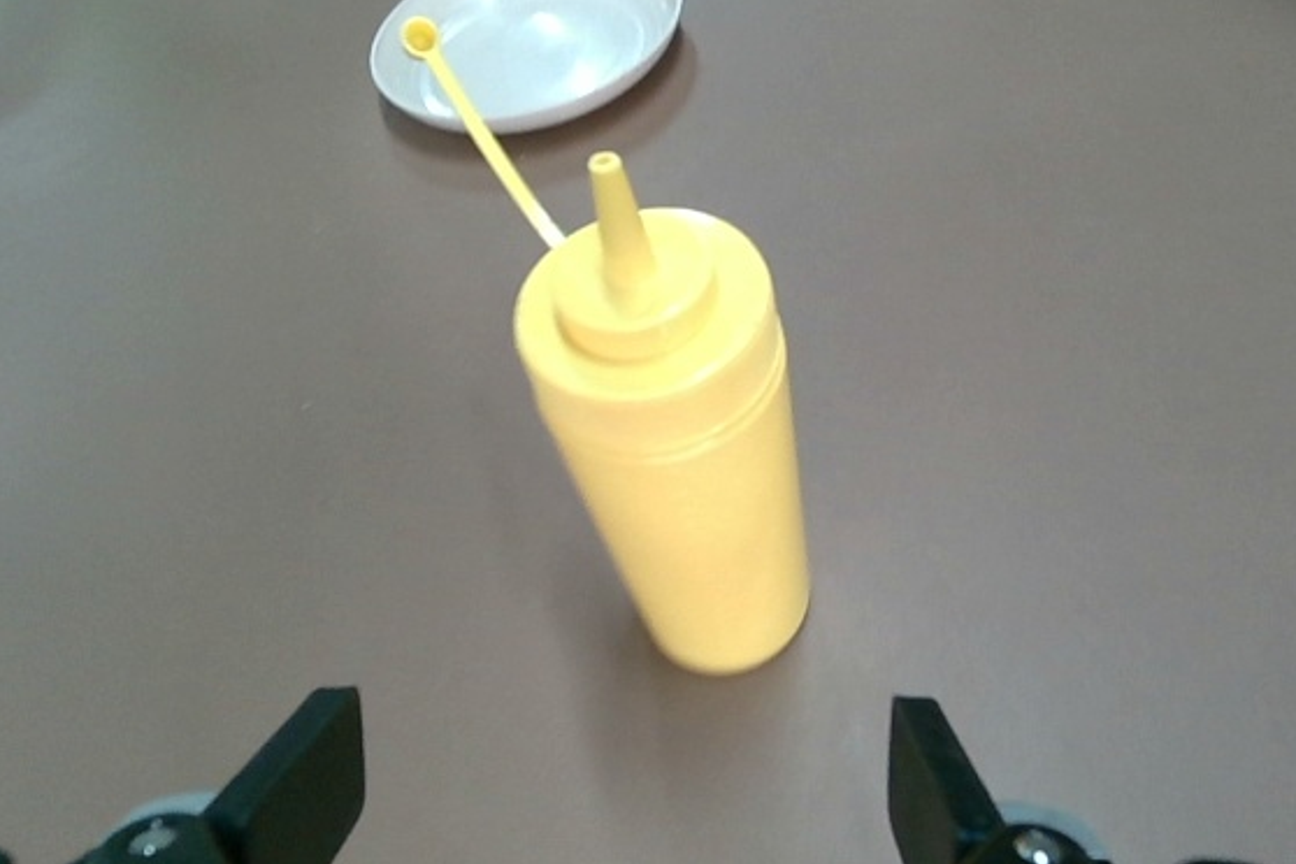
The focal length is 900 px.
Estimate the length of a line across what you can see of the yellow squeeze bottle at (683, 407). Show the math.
True span: about 5.6 cm
Opposite edges: (561, 448), (786, 373)
Span in pixels = sqrt((786 - 561)^2 + (448 - 373)^2) = 237 px
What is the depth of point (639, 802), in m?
0.298
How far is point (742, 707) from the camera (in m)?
0.311
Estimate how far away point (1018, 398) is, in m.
0.368
